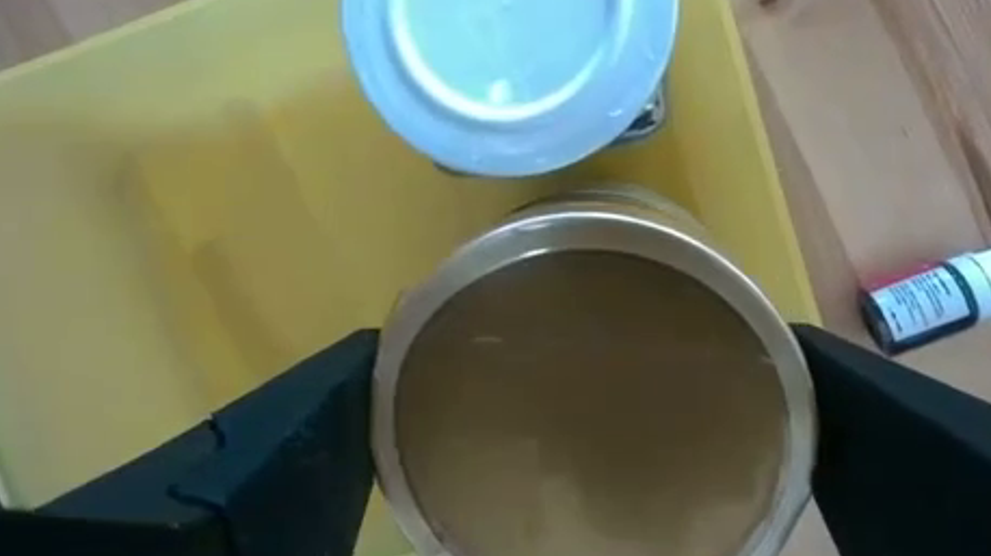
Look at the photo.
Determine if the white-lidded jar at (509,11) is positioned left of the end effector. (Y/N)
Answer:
Y
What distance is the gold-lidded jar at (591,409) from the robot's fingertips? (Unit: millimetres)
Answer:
About 17 mm straight-line.
